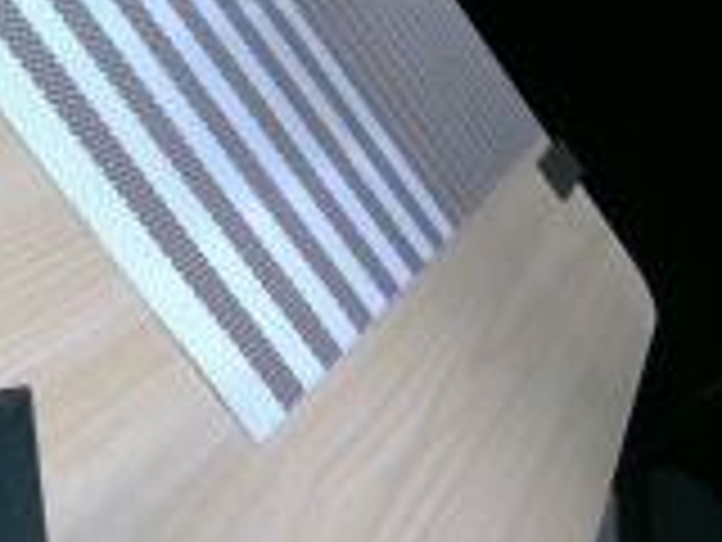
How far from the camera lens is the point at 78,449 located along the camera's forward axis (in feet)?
0.550

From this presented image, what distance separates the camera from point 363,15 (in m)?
0.365

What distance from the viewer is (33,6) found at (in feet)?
0.731

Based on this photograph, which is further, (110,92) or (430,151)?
(430,151)

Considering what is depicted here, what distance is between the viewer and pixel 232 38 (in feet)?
0.932

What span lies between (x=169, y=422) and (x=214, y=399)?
0.048ft

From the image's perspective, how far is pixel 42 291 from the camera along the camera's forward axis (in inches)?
7.11

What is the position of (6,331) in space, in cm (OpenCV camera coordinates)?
(-6.1, 1.1, 16.9)

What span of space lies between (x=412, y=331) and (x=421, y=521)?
0.204ft

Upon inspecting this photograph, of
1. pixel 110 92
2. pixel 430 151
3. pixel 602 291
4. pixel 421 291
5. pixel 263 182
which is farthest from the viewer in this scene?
pixel 602 291

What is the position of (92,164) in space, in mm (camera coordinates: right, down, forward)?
(-56, -22, 210)

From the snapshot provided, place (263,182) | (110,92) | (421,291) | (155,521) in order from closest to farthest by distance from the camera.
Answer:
(155,521)
(110,92)
(263,182)
(421,291)

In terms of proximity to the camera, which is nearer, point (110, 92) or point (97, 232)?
point (97, 232)

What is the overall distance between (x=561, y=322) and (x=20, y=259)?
22.9 centimetres

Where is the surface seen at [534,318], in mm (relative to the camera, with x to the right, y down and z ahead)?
(61, 17, 345)

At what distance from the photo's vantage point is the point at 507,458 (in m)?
0.278

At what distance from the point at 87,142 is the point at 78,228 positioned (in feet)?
0.082

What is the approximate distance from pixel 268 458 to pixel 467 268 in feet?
0.452

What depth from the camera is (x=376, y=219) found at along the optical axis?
0.294 m

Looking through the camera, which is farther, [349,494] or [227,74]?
[227,74]

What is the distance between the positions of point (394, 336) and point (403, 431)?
0.031m

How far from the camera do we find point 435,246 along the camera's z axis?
0.314 meters

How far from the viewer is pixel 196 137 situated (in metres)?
0.244
